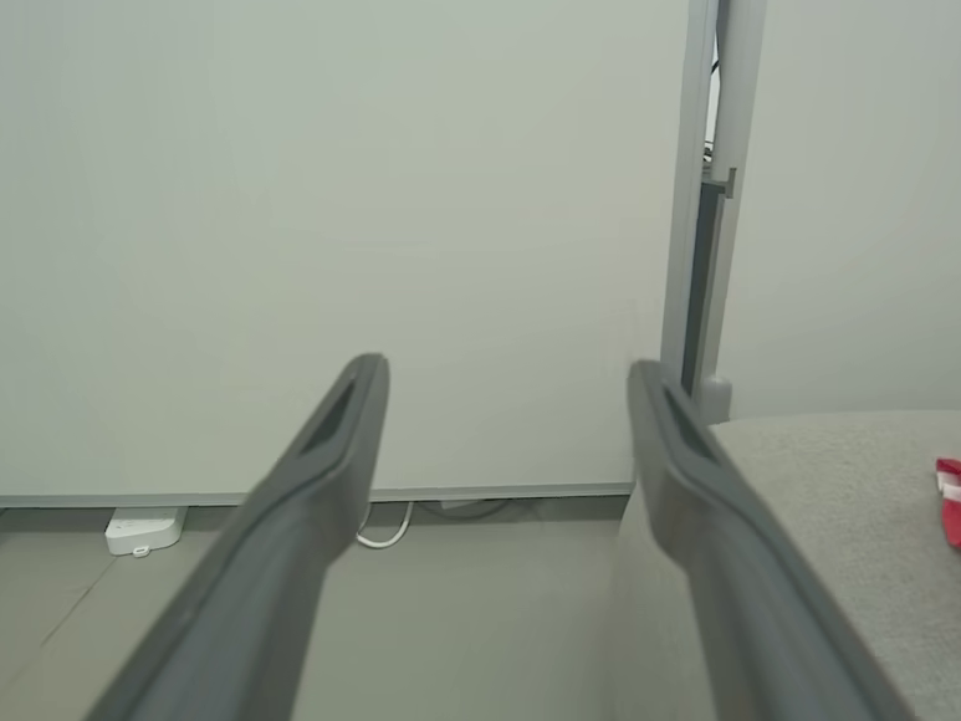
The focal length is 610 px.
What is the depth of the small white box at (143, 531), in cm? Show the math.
Real size ≈ 10.0 cm
Endpoints: (106, 533), (180, 531)
Size in pixels = √((180 − 106)² + (533 − 531)²) = 74 px
Depth = focal length × real size ÷ size in pixels = 610 × 10.0 ÷ 74 = 82.4 cm
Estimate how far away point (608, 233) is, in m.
0.70
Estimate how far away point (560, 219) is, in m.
0.69
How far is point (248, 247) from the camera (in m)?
0.70
